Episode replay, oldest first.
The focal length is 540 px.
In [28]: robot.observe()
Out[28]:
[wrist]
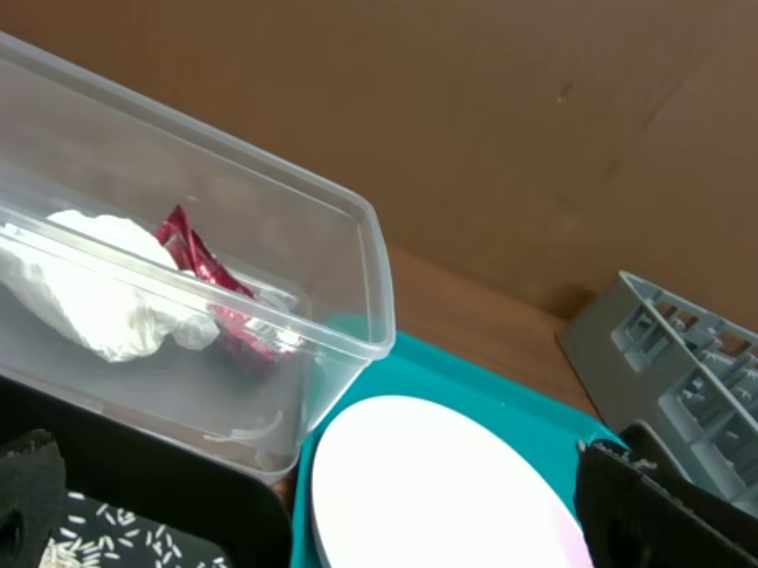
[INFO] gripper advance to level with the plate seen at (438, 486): 7 inches.
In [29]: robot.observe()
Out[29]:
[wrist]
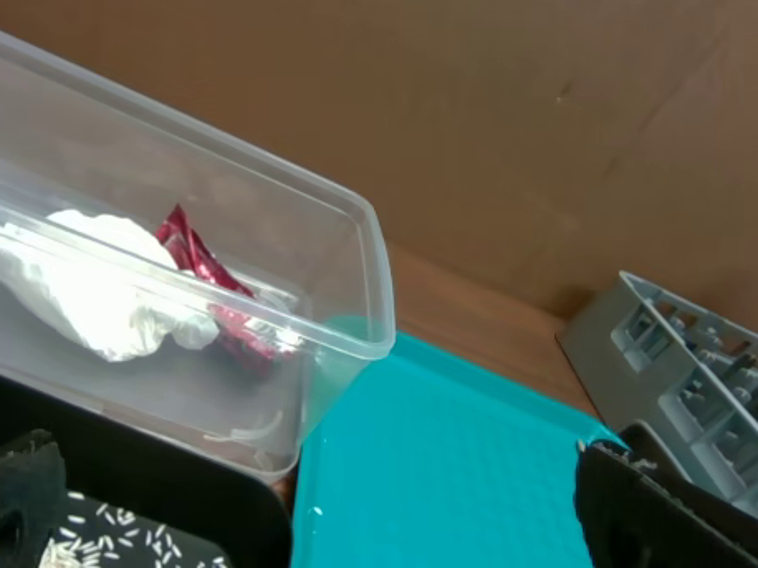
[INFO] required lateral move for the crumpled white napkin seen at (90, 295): Left.
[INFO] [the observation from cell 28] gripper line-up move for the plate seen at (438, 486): Right by 3 inches; down by 8 inches.
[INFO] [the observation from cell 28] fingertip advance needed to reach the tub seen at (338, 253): 11 inches.
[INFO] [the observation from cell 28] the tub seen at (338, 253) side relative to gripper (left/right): Right.
